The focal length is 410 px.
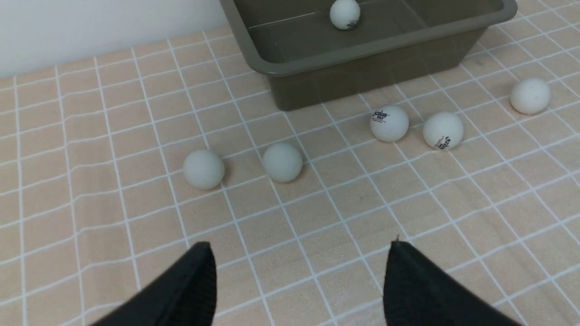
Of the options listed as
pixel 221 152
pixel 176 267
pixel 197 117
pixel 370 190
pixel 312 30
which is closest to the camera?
pixel 176 267

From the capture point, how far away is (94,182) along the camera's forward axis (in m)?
0.411

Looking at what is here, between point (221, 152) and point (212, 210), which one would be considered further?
point (221, 152)

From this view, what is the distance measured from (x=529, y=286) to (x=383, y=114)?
0.665ft

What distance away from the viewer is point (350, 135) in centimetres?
44.8

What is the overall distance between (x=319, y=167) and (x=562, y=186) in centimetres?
24.3

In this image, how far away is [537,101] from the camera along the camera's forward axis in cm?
45.1

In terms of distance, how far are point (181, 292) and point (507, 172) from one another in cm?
41.4

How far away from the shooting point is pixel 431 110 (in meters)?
0.471

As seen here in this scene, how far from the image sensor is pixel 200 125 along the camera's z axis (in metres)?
0.457

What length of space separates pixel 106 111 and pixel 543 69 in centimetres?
53.2

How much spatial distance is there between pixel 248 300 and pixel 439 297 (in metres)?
0.278

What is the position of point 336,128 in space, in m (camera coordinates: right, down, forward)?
(0.050, -0.045, 0.454)

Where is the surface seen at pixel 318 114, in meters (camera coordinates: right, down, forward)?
(0.031, -0.062, 0.467)

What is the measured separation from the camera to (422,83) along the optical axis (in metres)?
0.497

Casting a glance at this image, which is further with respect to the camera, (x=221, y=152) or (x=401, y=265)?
(x=221, y=152)

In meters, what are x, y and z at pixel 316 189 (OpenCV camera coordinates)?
(0.025, 0.021, 0.407)

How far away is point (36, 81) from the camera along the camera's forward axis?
498mm

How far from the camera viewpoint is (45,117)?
0.463m

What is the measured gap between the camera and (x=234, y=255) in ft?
1.198

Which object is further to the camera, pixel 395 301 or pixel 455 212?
pixel 455 212

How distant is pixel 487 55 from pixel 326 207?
12.42 inches

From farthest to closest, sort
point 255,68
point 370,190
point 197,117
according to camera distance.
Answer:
point 197,117
point 370,190
point 255,68
